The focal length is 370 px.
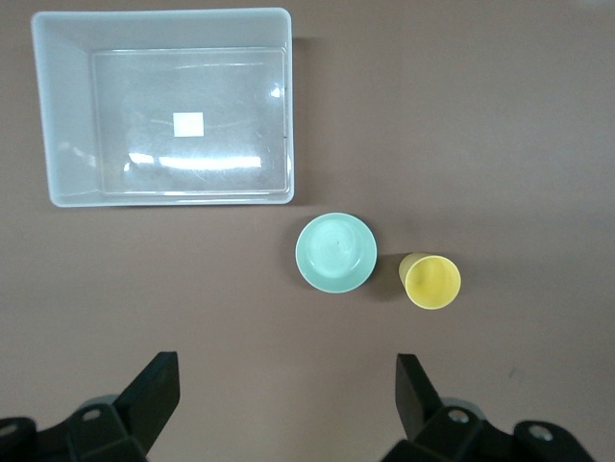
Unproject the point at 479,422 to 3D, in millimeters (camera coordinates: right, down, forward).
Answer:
(47, 52, 103)

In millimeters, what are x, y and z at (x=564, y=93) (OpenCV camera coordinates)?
(388, -216, 564)

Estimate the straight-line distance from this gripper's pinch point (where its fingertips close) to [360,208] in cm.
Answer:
44.5

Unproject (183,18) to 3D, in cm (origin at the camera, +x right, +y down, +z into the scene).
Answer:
(-16.4, -27.9, 47.6)

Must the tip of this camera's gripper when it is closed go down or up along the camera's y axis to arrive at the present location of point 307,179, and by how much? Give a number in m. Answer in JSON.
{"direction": "up", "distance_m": 0.149}

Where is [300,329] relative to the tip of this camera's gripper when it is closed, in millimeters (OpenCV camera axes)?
(-6, 93, 449)

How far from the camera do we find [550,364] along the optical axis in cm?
62.3

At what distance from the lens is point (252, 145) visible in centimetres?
57.5

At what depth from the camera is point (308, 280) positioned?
22.17 inches

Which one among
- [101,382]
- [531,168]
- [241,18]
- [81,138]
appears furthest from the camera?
[101,382]

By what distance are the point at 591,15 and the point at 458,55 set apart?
201 mm

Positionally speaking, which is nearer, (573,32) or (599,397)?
(573,32)

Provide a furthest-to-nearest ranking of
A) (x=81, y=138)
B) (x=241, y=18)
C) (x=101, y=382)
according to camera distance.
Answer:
(x=101, y=382) → (x=81, y=138) → (x=241, y=18)

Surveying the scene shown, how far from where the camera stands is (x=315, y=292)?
60.5cm

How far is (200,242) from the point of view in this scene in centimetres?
59.3

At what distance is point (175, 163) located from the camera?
22.75 inches

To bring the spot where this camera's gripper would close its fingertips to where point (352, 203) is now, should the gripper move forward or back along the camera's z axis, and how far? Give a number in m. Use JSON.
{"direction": "forward", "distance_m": 0.422}

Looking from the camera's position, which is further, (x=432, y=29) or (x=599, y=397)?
(x=599, y=397)

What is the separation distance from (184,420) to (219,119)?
50.3 cm

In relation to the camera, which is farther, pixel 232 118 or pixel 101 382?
pixel 101 382

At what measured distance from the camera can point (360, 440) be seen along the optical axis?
64.0 centimetres

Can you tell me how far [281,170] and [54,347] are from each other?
0.479m

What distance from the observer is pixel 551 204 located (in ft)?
1.924

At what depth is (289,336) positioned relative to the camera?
0.615 m

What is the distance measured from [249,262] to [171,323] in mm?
166

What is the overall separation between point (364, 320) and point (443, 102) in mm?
363

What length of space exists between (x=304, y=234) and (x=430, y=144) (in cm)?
23.9
